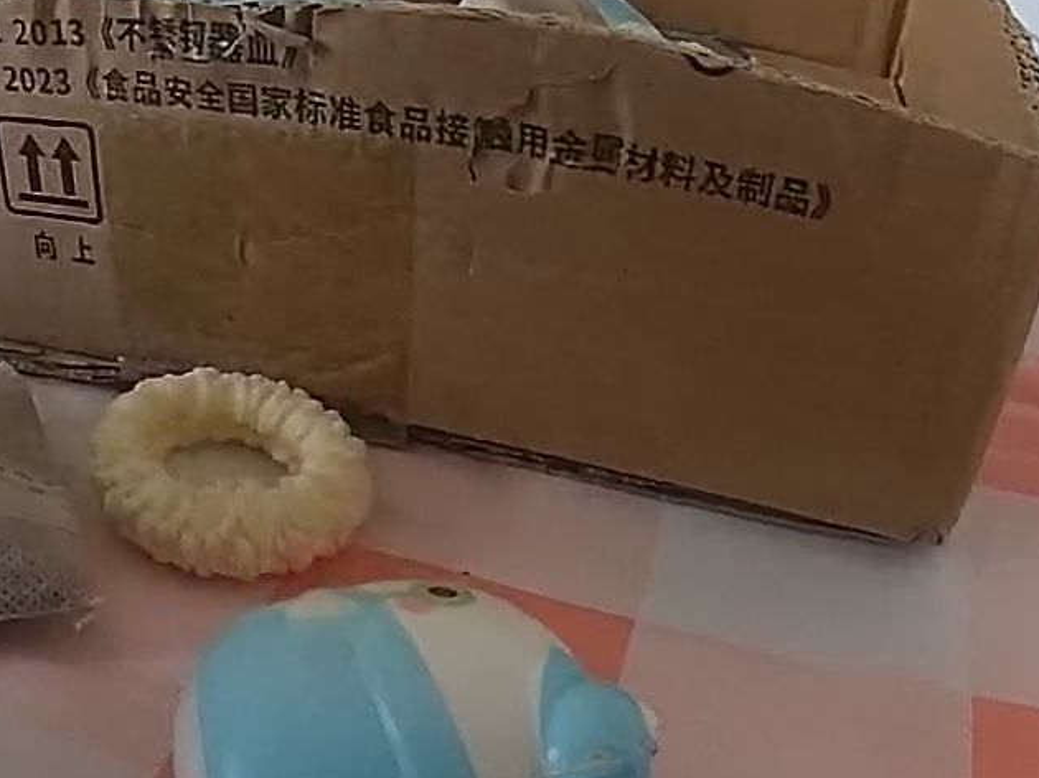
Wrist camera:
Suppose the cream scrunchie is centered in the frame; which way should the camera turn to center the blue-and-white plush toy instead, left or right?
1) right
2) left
1

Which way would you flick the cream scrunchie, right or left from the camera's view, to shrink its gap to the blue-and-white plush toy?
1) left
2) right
2

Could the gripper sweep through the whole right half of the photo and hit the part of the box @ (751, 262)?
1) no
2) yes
2

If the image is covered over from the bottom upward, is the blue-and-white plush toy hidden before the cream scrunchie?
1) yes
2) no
1

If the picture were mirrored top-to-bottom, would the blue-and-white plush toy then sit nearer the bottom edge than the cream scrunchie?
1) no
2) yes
1

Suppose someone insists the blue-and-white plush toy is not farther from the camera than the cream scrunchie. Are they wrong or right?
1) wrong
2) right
2

